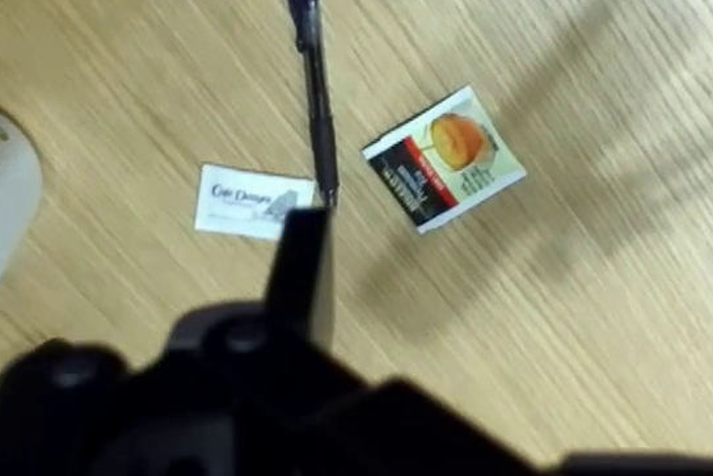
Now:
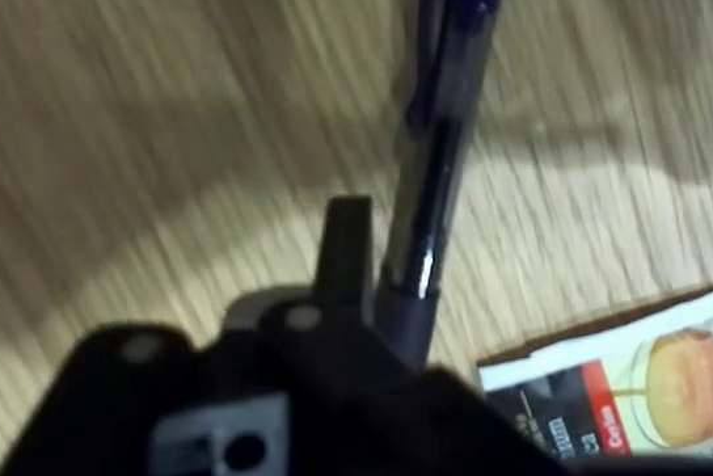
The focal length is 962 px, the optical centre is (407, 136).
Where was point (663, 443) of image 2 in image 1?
[451, 168]
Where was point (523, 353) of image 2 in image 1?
[378, 139]
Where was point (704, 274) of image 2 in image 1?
[445, 88]
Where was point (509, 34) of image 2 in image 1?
[329, 4]
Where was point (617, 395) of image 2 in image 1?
[423, 150]
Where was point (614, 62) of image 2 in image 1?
[374, 6]
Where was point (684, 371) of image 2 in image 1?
[448, 133]
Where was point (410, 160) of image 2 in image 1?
[304, 64]
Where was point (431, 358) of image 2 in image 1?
[340, 149]
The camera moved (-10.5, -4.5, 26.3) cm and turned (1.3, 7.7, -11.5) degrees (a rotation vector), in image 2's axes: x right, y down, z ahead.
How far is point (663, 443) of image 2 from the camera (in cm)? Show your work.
Same point in image 1: (451, 168)
Lens distortion: small
Without the rotation = (451, 168) rotated by (-1.3, -7.7, 11.5) degrees = (313, 185)
Disparity in x = 313 − 663 = -350 px
Pixels from centre = 313 − 407 = -94 px
Depth = (focal length × move right − pixels from centre × move ahead) ÷ disparity = (962 × (-10.5) − (-94) × 26.3) ÷ (-350) = (-10101 − (-2472.2)) ÷ (-350) = -7628.8 ÷ (-350) = 21.8 cm
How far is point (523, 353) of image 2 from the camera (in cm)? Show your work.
Same point in image 1: (378, 139)
Lens distortion: small
Without the rotation = (378, 139) rotated by (-1.3, -7.7, 11.5) degrees = (246, 142)
Disparity in x = 246 − 523 = -277 px
Pixels from centre = 246 − 407 = -161 px
Depth = (focal length × move right − pixels from centre × move ahead) ÷ disparity = (962 × (-10.5) − (-161) × 26.3) ÷ (-277) = (-10101 − (-4234.3)) ÷ (-277) = -5866.7 ÷ (-277) = 21.2 cm
